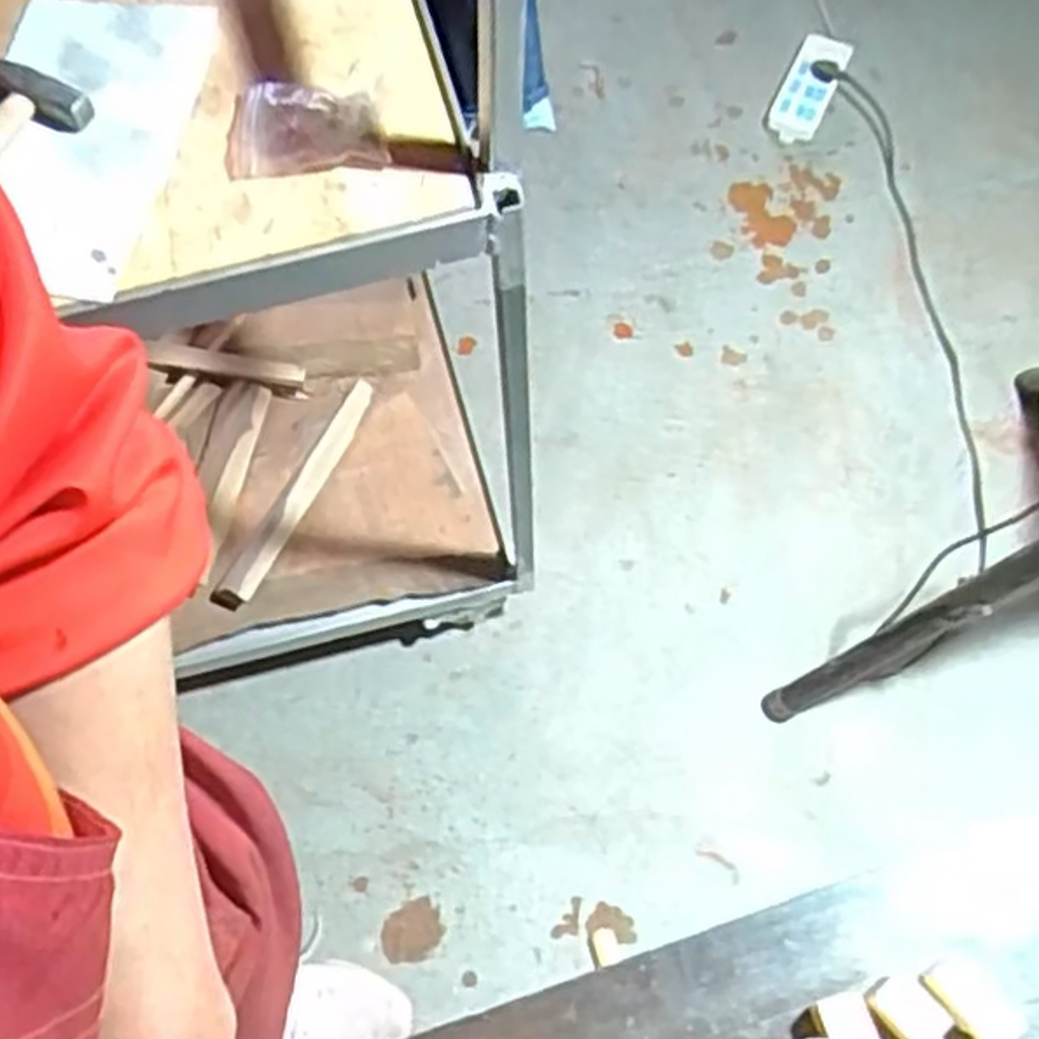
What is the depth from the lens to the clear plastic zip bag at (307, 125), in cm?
67.8
